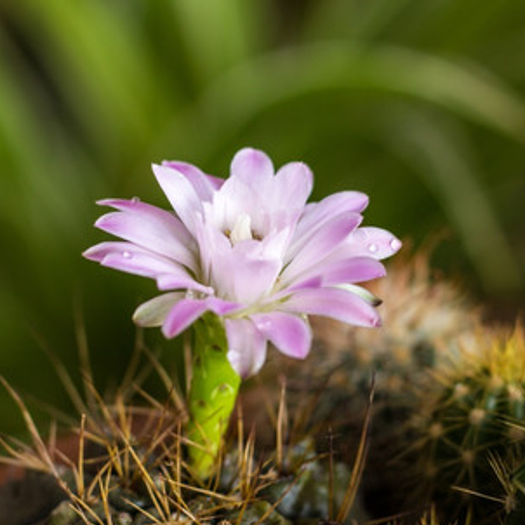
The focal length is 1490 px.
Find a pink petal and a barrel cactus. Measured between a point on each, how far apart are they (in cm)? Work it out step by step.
Pink petal: at (132, 259), depth ≈ 19.5 cm
Barrel cactus: at (388, 352), depth ≈ 26.4 cm
Gap across the image ≈ 3.9 cm
Depth gap = 26.4 - 19.5 = 6.9 cm
Straight-line distance = √(gap across the image² + depth gap²) = √(3.9² + 6.9²) = 7.9 cm
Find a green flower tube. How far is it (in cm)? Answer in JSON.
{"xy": [209, 395], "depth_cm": 21.4}
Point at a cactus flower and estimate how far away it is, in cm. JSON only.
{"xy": [247, 256], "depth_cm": 19.5}
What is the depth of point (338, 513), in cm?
22.1
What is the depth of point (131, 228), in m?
0.203
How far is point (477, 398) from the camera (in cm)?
23.4
